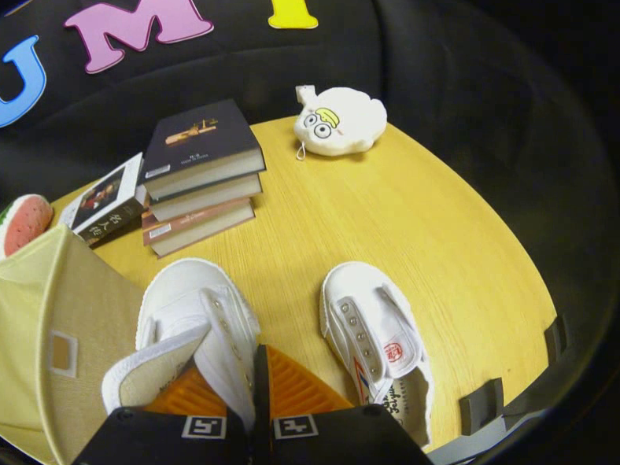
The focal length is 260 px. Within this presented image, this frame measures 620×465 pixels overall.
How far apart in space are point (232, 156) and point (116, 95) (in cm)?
51.5

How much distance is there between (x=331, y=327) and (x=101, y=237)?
0.396 metres

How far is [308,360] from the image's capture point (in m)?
0.240

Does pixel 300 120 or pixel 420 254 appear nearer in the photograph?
pixel 420 254

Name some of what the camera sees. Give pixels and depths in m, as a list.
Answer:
- open storage box (42, 345): 0.079 m
- bench (417, 221): 0.350 m

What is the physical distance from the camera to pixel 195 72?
1.663 ft

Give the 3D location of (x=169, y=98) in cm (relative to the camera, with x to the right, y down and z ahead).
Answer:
(-34.4, -42.3, 52.7)

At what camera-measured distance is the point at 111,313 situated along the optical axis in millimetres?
173

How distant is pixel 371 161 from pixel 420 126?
0.554 meters

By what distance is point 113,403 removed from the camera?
52 mm

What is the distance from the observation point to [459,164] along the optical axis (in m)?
0.764

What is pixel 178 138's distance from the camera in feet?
1.121

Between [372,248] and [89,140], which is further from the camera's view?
[89,140]

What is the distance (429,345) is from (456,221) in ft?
0.675

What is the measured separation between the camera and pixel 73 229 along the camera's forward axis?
1.030 ft

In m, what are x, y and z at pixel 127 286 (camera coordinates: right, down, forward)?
(-0.192, 0.066, 0.220)

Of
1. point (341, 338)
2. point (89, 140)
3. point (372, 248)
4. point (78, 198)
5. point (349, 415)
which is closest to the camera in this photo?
point (349, 415)

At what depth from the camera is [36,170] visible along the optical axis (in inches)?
16.14
